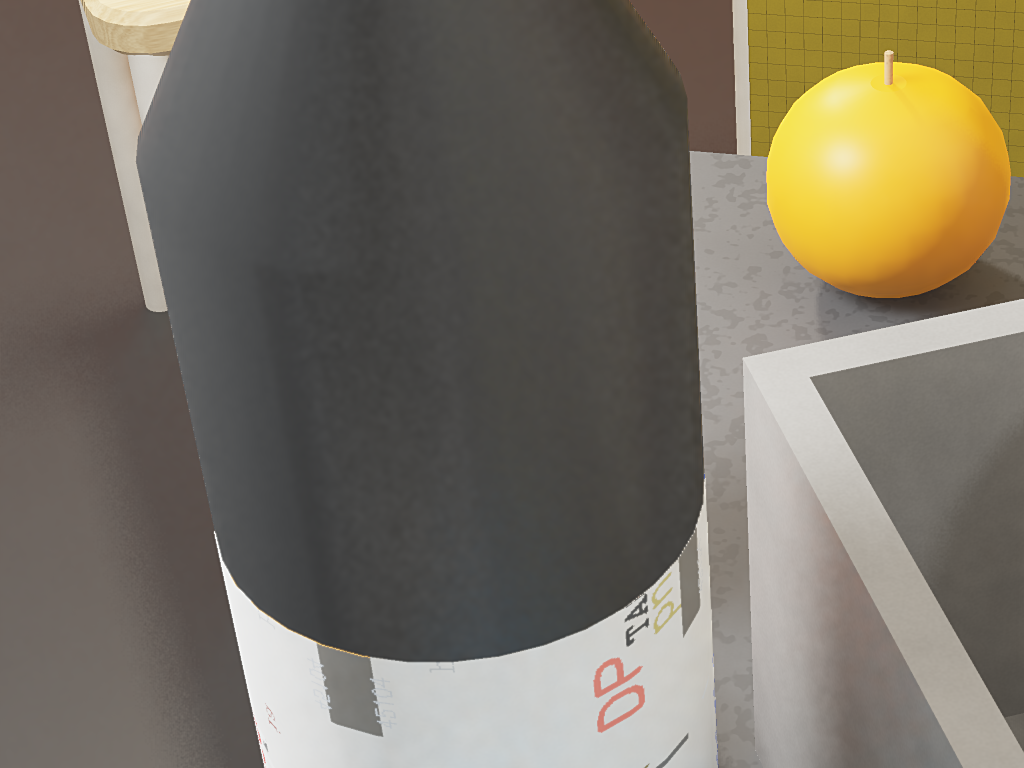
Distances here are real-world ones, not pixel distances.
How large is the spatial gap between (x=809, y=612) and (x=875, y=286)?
0.738 ft

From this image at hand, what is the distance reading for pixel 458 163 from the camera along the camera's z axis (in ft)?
1.099

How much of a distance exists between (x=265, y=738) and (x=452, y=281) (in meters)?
0.126

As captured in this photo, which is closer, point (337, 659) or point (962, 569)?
point (337, 659)

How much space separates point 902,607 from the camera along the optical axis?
0.435 meters

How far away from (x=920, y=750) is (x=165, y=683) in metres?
1.187

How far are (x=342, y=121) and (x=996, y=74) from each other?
30.54 inches

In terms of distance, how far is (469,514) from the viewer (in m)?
0.365

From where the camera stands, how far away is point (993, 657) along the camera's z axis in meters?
0.557

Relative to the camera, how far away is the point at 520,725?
0.394 meters

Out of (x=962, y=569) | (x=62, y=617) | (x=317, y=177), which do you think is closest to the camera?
(x=317, y=177)

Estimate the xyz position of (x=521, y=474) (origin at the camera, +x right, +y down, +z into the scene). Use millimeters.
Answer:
(1, 14, 362)

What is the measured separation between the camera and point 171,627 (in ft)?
5.277

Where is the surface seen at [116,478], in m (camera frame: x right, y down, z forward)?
(-0.296, 0.071, 1.745)

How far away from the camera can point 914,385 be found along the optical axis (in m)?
0.501

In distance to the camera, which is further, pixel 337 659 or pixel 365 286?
pixel 337 659

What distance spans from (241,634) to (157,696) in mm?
1168

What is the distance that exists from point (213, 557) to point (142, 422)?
0.587 ft

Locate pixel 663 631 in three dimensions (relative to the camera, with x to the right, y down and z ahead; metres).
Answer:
(0.026, 0.043, 0.402)

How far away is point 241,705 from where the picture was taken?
1.542 m

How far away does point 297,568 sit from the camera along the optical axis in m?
0.381

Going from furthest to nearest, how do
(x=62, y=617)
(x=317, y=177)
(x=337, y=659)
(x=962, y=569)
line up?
(x=62, y=617), (x=962, y=569), (x=337, y=659), (x=317, y=177)

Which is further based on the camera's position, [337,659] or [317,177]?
[337,659]
